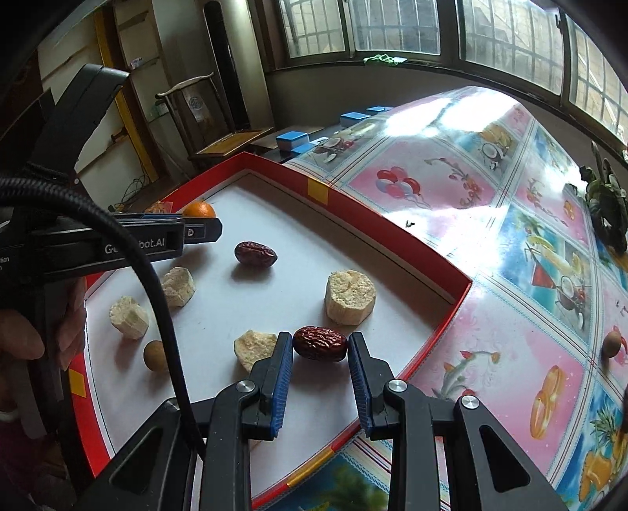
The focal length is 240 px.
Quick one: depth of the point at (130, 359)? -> About 13.7 cm from the camera.
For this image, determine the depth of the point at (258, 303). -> The camera is 15.4 cm from the point at (258, 303).
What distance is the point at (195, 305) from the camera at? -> It's 15.8 cm away.
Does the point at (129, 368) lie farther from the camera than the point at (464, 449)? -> yes
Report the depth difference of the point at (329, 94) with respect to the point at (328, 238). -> It's 103.4 cm deeper.
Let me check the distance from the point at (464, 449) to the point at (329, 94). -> Somewhere around 169.6 cm.
